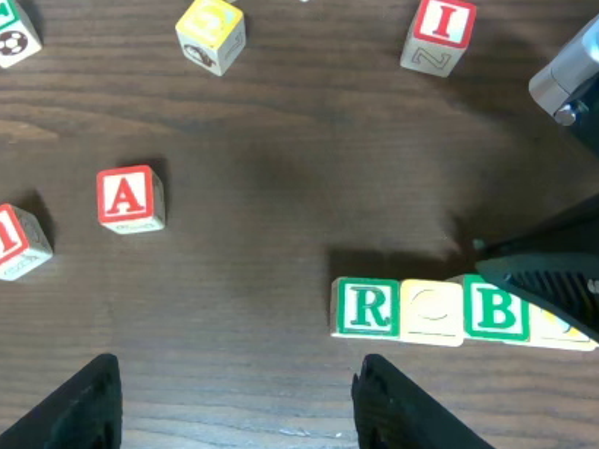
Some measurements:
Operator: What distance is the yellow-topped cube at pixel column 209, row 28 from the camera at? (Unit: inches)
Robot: Approx. 10.8 inches
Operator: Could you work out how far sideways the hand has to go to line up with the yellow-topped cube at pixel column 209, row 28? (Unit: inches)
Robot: Left by 0.6 inches
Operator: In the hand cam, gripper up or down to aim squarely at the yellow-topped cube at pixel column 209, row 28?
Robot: Up
